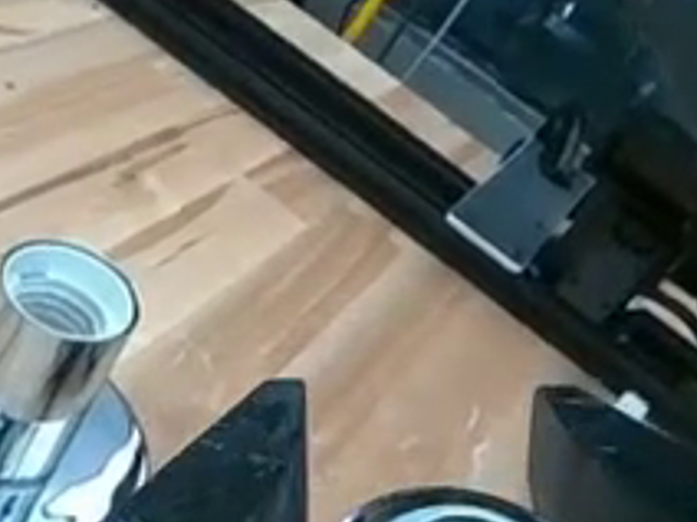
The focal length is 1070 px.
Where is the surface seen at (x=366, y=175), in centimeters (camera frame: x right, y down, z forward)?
(0.9, -4.7, 58.5)

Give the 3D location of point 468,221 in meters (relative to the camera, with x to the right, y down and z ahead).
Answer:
(0.064, -0.021, 0.579)

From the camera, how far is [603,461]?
84mm

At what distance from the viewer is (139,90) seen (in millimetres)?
556

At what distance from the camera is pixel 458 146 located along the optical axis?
0.715m

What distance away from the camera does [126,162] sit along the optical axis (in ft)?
1.630

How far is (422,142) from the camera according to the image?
25.06 inches

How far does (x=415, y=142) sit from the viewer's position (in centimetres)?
62.9

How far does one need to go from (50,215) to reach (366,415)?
0.156 meters

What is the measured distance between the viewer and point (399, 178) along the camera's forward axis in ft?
1.941

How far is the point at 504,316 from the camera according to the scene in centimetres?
56.8

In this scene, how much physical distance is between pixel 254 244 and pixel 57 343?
0.225 meters

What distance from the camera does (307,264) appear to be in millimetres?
511

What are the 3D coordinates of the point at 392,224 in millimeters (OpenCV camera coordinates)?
(23, -20, 582)

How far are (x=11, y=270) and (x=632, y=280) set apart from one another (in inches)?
14.43
